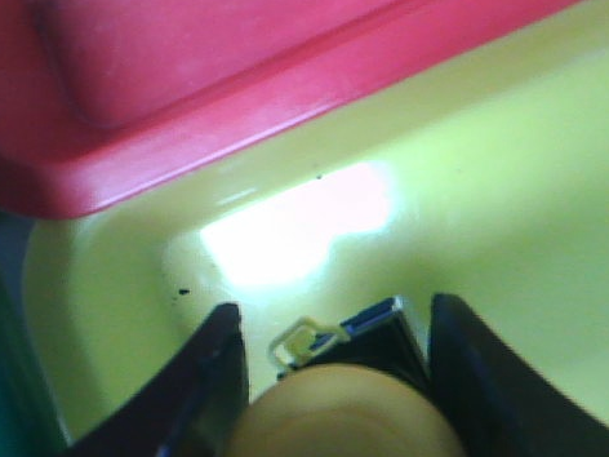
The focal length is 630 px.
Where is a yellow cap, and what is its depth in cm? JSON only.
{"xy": [338, 433], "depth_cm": 8.6}
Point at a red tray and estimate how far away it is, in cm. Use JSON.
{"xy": [109, 52], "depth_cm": 17.8}
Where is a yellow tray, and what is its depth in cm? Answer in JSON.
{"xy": [556, 177], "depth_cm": 16.2}
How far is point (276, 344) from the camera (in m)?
0.166
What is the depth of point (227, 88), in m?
0.145
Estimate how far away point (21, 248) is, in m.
0.152
